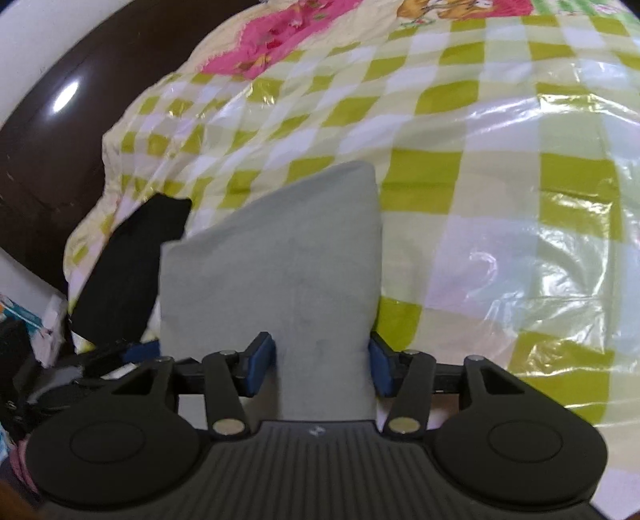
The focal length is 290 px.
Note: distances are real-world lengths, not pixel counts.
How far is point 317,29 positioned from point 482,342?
85.6cm

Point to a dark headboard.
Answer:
(60, 140)

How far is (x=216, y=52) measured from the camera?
0.660 meters

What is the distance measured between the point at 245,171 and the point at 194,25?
3.249ft

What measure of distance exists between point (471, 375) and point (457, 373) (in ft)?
0.039

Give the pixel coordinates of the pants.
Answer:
[279, 260]

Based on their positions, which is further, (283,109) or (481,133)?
(283,109)

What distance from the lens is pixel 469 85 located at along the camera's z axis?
21.4 cm

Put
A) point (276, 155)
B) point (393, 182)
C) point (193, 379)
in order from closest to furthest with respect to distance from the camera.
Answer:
point (193, 379) → point (393, 182) → point (276, 155)

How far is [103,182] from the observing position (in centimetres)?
72.2

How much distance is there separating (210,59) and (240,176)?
0.595m

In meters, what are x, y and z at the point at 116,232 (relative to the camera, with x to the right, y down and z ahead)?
(-0.351, -0.063, 0.439)

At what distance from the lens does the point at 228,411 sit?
0.062m

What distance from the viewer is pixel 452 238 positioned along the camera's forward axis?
0.159 metres

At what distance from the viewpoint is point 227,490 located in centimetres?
3.9

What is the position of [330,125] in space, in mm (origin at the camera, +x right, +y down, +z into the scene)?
(16, -154, 298)

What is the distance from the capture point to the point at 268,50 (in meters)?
0.682

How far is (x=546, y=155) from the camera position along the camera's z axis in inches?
5.43

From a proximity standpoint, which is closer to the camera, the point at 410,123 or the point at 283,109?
the point at 410,123
